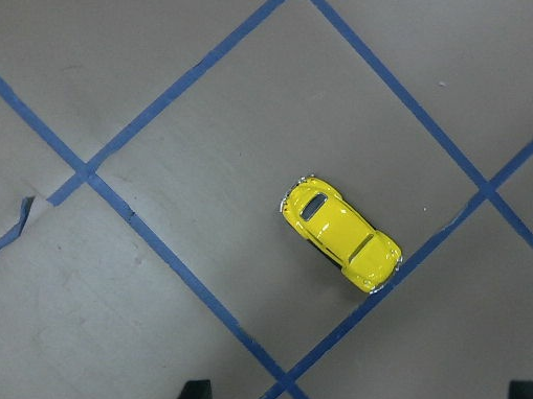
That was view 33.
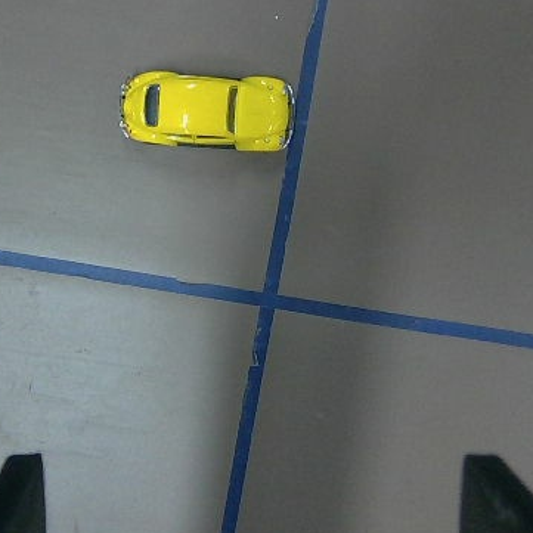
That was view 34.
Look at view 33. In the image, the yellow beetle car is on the right.
